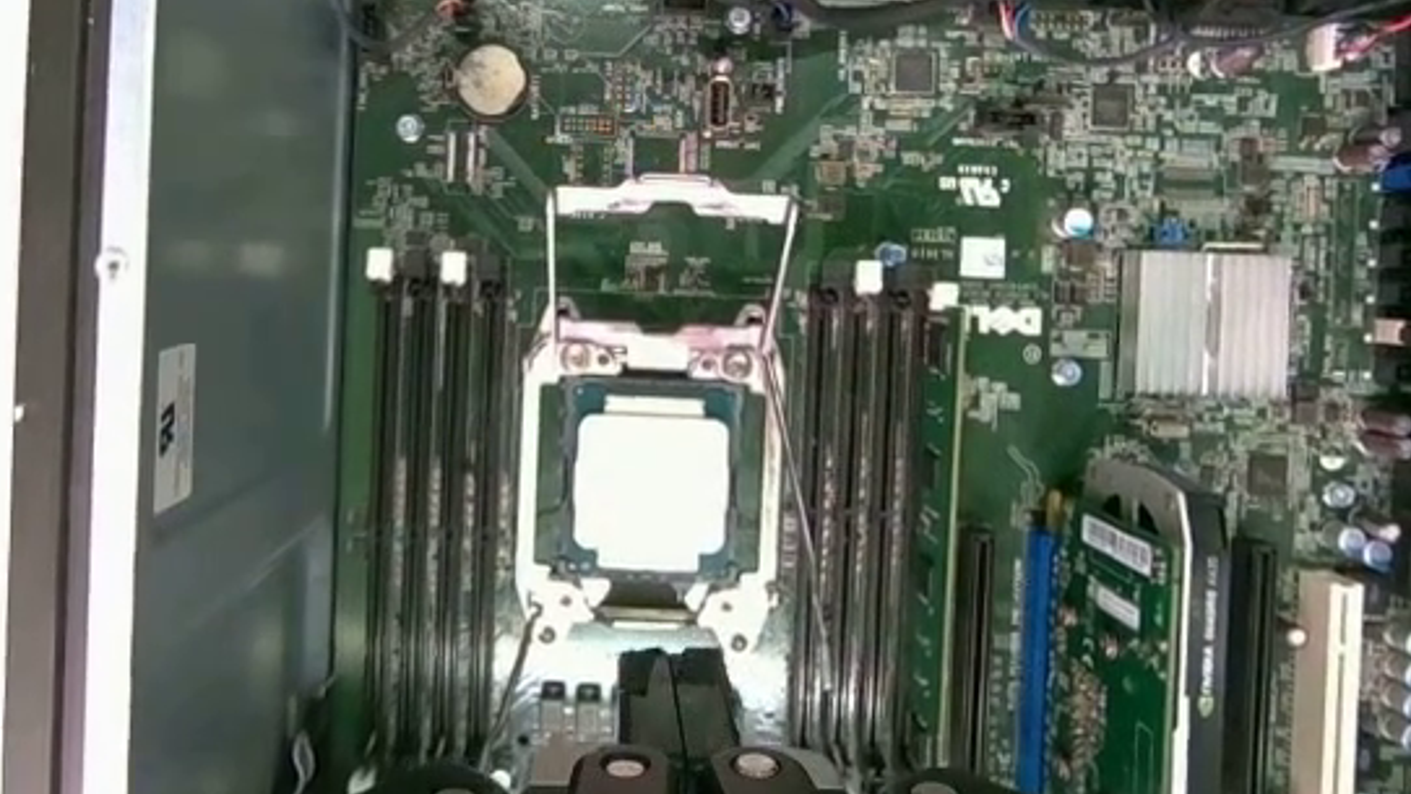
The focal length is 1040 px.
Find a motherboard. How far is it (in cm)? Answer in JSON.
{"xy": [930, 154], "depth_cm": 30.3}
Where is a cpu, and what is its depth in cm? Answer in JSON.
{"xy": [646, 490], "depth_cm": 29.5}
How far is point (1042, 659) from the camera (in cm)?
29.3
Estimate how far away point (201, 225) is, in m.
0.199
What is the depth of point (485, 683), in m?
0.303
